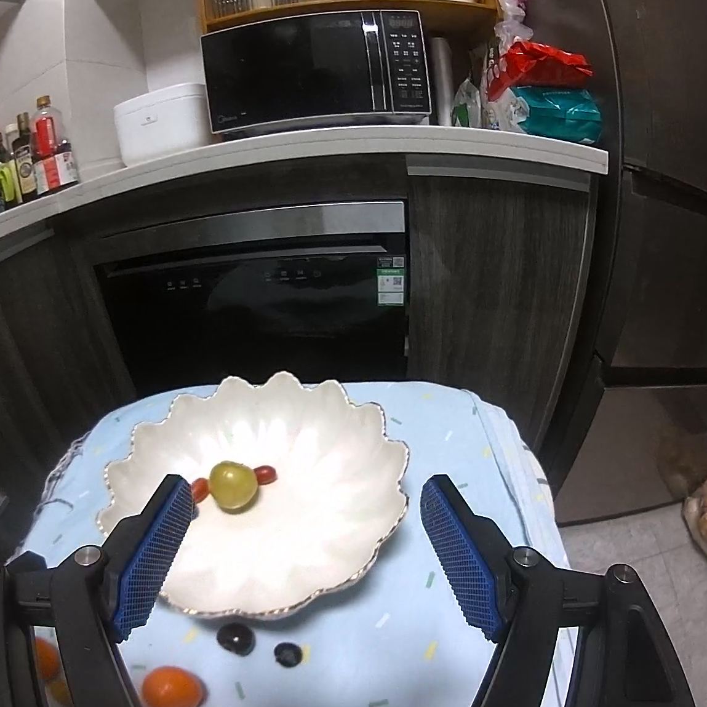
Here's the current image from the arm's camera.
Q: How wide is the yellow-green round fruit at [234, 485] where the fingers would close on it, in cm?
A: 4.6 cm
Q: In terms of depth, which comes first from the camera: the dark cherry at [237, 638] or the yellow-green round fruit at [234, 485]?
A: the dark cherry
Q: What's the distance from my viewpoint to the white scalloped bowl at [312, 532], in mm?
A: 318 mm
